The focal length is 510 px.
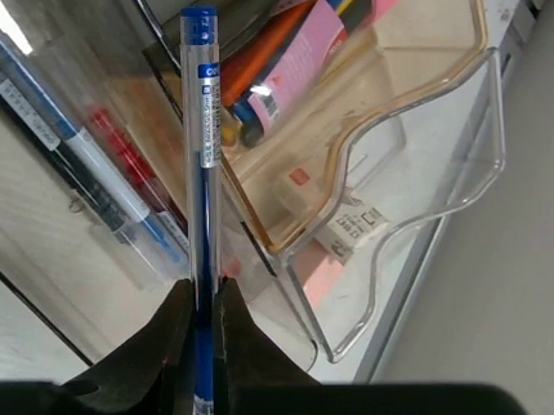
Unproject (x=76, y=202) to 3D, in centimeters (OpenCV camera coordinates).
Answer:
(-8.5, -0.2, 21.0)

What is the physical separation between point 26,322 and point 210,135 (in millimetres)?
140

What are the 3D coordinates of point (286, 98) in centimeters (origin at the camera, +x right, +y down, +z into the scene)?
(0.4, -4.6, 21.7)

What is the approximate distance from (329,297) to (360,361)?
7.5 centimetres

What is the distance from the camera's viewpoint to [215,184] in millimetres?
129

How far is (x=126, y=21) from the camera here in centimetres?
15.1

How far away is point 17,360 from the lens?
20.8cm

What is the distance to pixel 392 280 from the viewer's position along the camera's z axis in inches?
14.67

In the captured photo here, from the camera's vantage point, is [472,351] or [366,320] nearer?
[366,320]

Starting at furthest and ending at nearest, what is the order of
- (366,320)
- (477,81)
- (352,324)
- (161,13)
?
(477,81) > (352,324) > (366,320) > (161,13)

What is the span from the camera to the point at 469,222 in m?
0.442

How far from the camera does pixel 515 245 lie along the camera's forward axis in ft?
1.354

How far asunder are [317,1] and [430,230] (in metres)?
0.256

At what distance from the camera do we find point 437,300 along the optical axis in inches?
17.14

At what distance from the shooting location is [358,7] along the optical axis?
23.4 cm

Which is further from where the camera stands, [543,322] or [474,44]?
[543,322]

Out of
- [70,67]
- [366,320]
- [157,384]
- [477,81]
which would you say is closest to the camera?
[157,384]

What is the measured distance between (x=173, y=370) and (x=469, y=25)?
24.1cm

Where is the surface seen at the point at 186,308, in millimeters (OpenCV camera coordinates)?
(-21, 23, 113)

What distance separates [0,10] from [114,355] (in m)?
0.148

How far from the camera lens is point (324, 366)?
0.352 meters

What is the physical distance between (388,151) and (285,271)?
0.160 metres
